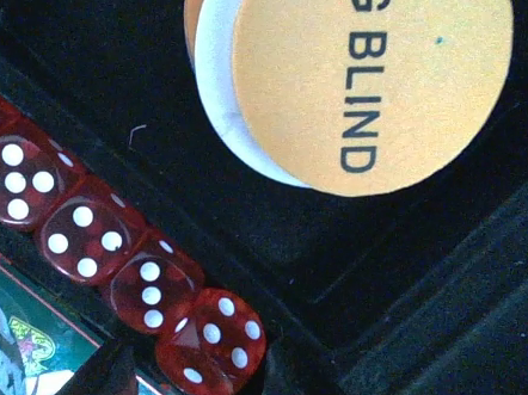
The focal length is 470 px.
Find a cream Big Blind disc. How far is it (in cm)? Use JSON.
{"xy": [374, 28], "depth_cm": 7.6}
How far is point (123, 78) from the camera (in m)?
0.095
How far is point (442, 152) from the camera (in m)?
0.082
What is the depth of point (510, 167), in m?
0.092
